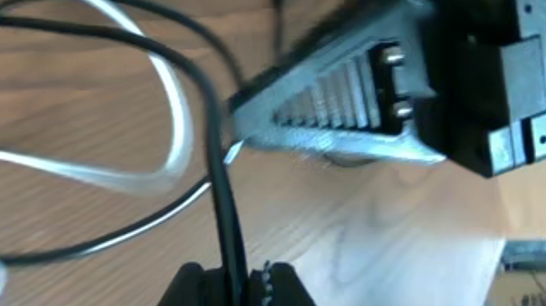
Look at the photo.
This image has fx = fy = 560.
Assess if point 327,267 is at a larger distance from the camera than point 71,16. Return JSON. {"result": true}
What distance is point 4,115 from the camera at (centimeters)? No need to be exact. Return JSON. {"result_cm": 24}
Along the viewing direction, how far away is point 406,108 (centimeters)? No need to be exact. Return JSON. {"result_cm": 20}
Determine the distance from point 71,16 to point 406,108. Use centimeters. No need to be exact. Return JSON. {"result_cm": 18}
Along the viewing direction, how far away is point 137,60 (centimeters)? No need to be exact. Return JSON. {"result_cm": 31}
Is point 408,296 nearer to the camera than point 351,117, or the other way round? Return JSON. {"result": "point 351,117"}
